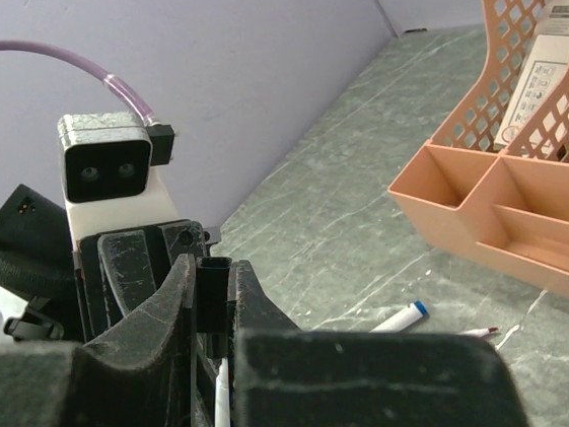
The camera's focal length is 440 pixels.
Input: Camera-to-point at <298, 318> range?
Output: About 528 mm
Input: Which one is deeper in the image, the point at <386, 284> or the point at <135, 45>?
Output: The point at <135, 45>
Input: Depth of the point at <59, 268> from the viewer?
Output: About 264 mm
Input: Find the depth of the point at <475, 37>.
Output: About 692 mm
